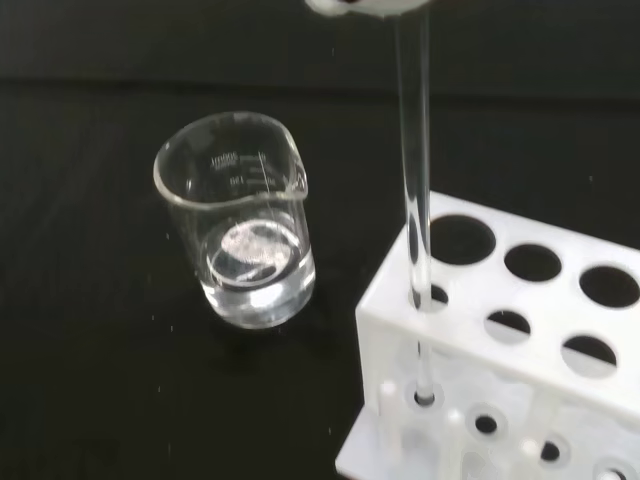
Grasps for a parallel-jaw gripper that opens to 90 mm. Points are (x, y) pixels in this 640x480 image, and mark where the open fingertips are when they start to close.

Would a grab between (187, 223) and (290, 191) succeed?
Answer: No

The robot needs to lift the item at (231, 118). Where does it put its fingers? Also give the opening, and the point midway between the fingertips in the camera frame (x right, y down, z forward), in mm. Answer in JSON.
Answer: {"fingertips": [[149, 225], [322, 177]], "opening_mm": 89, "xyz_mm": [-43, -20, 306]}

